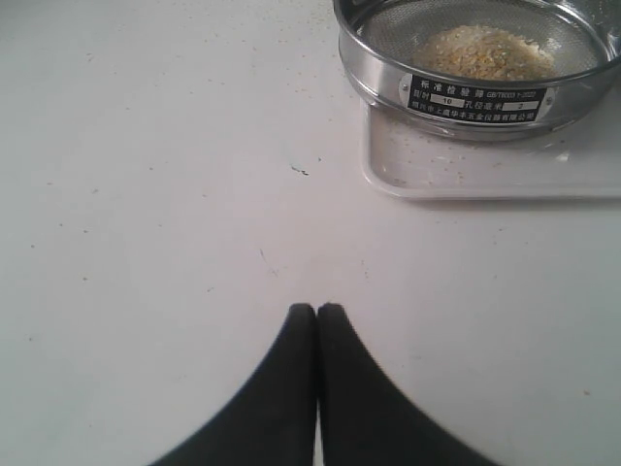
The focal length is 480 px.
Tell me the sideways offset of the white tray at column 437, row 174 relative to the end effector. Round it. 3 in right
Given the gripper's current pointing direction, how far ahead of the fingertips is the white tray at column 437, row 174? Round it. 8 in
